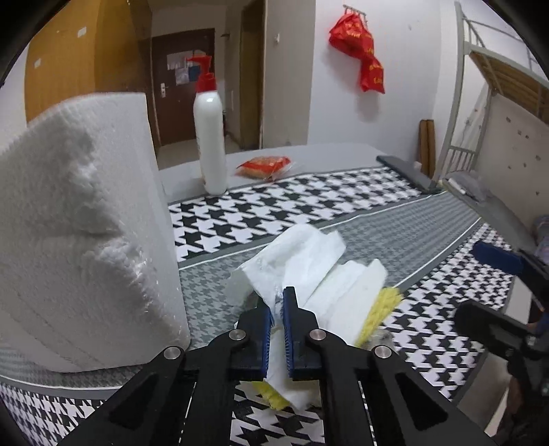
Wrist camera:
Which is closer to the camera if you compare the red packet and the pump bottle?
pump bottle
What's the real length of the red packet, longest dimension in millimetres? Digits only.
83
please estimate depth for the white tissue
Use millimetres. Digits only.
150
